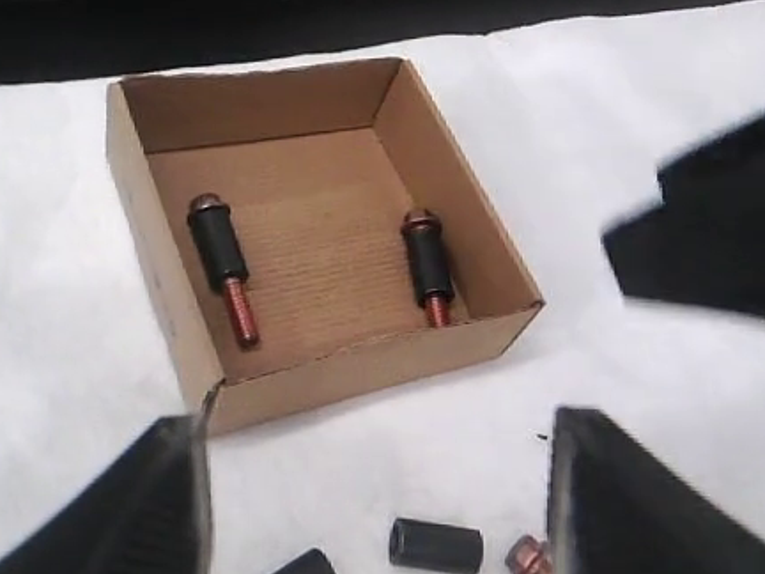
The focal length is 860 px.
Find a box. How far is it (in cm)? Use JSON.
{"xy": [370, 372], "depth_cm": 36.4}
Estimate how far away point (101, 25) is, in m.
0.481
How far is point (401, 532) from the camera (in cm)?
34.0
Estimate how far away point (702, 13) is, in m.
0.651
